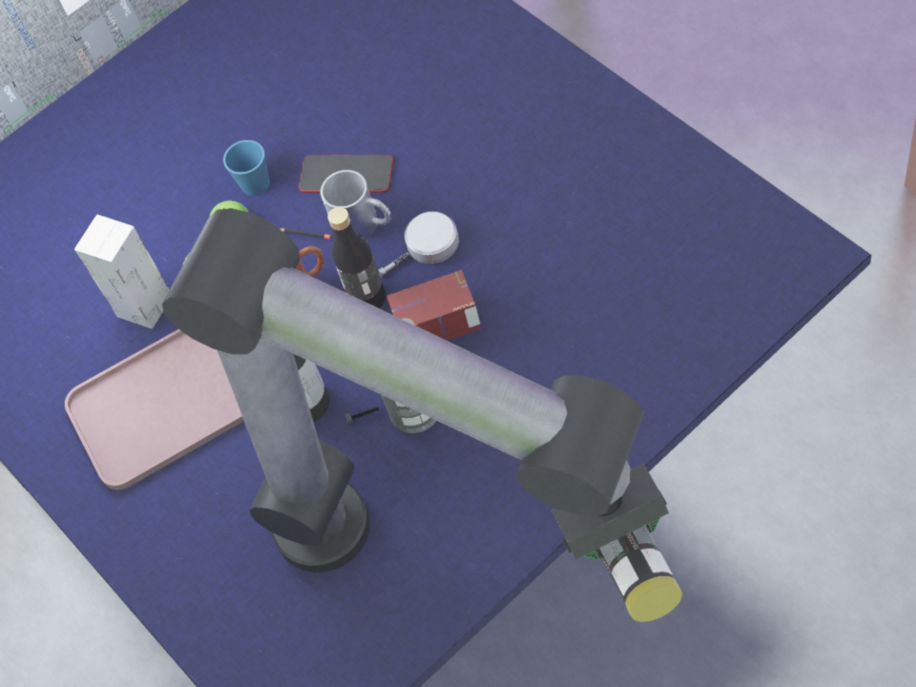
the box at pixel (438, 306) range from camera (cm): 242
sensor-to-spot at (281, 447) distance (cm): 200
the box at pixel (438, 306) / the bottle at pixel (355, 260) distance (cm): 15
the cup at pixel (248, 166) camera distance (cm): 268
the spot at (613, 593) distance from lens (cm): 318
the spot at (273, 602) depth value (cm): 229
